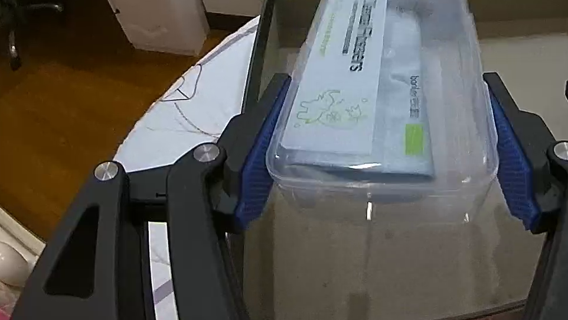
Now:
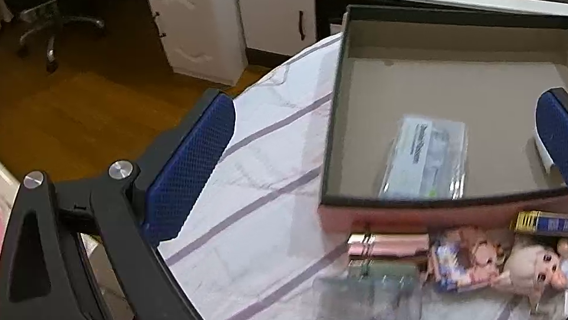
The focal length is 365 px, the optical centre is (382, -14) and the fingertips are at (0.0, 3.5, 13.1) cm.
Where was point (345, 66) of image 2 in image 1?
[270, 59]
